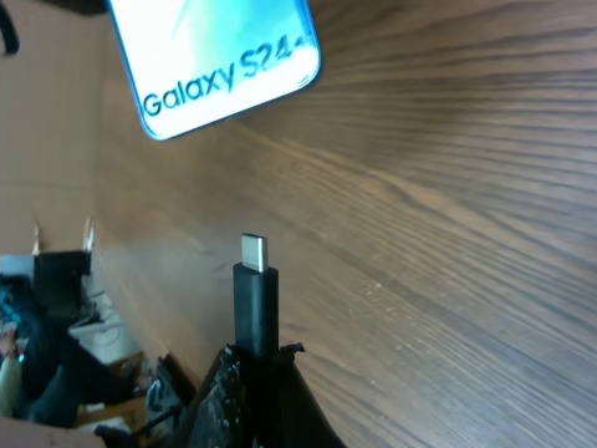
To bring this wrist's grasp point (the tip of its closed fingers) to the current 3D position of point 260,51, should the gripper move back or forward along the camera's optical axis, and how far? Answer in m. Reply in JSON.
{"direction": "forward", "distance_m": 0.044}

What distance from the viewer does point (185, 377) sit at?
0.565 metres

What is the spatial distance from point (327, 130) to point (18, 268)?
376.5cm

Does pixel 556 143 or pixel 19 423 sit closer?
pixel 556 143

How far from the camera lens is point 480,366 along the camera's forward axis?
26.9 centimetres

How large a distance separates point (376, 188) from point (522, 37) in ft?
0.431

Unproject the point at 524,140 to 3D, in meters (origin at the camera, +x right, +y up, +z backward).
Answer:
(0.131, 0.049, -0.245)

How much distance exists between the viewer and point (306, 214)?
1.235 ft

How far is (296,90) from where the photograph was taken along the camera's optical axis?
13.8cm

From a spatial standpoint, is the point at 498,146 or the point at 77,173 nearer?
the point at 498,146

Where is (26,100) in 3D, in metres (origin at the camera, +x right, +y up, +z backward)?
(-0.498, 0.227, -0.695)

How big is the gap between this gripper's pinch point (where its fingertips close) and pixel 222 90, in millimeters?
99

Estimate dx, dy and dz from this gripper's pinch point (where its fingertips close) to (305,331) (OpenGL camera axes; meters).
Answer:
(0.013, -0.067, -0.289)

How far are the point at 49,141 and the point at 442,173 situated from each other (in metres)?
0.754

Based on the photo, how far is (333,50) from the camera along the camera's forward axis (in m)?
0.344

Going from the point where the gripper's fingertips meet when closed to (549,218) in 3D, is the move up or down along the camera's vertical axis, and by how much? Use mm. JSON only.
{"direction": "up", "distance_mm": 38}

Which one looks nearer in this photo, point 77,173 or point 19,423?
point 19,423

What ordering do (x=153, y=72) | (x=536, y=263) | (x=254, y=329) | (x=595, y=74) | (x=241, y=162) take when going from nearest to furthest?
(x=254, y=329) < (x=153, y=72) < (x=595, y=74) < (x=536, y=263) < (x=241, y=162)

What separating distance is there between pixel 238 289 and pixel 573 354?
22.6 centimetres

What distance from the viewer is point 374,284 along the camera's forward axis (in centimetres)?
32.5

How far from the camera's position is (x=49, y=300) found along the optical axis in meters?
3.114

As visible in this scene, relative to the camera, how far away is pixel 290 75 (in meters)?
0.138

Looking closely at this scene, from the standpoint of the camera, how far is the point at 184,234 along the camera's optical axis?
21.58 inches

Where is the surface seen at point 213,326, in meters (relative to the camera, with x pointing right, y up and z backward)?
(-0.109, -0.130, -0.504)

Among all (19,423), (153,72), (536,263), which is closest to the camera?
(153,72)

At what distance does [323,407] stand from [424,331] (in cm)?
13.5

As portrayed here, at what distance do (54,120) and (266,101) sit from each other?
771 millimetres
